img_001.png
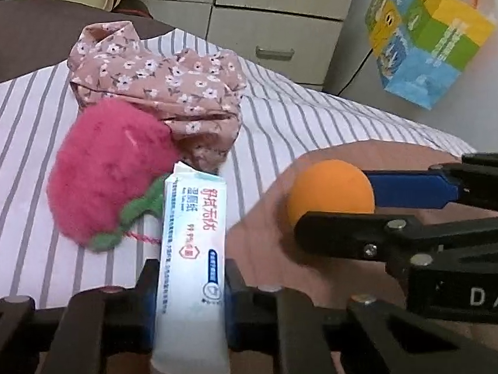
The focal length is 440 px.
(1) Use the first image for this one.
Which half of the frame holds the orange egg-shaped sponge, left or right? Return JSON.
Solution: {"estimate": "right"}
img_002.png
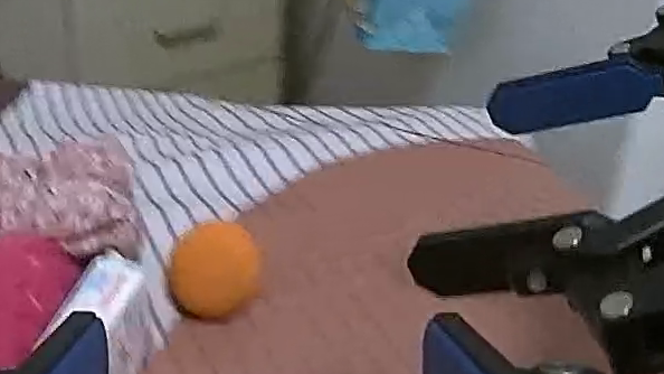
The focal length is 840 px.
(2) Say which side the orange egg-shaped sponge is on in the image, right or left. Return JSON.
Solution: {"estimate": "left"}
